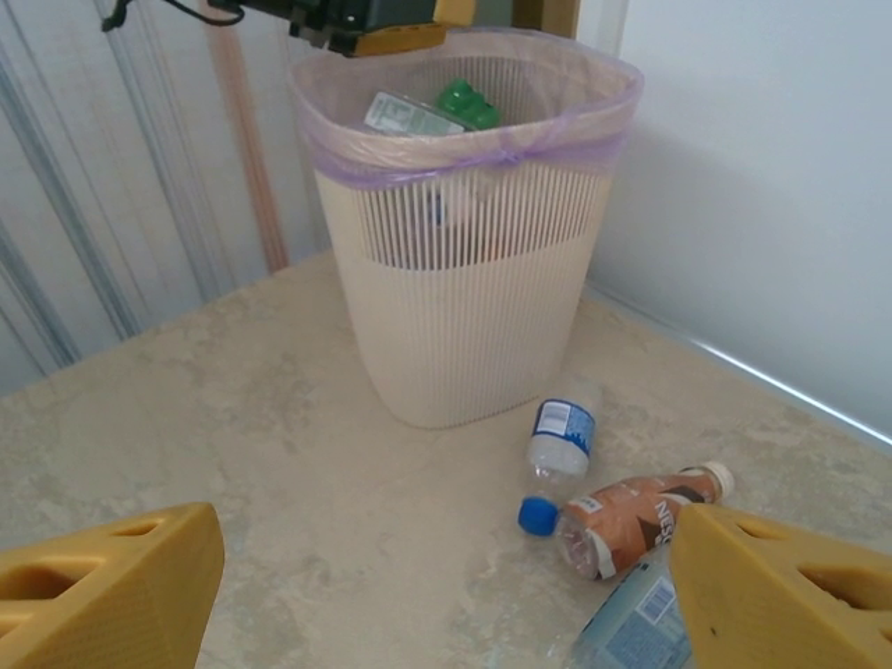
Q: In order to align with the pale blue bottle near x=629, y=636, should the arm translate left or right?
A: right
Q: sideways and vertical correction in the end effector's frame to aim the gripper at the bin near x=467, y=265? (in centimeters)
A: 1.4 centimeters to the right; 6.9 centimeters down
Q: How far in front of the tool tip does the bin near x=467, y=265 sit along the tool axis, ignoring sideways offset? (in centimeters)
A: ~32.1 centimeters
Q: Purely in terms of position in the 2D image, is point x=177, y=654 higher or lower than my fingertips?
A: lower
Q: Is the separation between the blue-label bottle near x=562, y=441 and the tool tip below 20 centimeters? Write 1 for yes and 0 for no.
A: 0
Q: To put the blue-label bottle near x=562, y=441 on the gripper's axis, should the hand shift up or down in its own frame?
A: down
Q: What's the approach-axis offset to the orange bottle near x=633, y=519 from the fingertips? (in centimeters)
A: ~23.2 centimeters
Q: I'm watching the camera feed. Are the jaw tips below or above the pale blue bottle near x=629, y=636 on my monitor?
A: above
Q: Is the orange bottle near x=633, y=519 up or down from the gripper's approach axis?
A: down
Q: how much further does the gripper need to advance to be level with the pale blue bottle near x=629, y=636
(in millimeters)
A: ~154 millimeters
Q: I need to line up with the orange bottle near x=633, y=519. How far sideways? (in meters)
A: 0.138 meters to the right
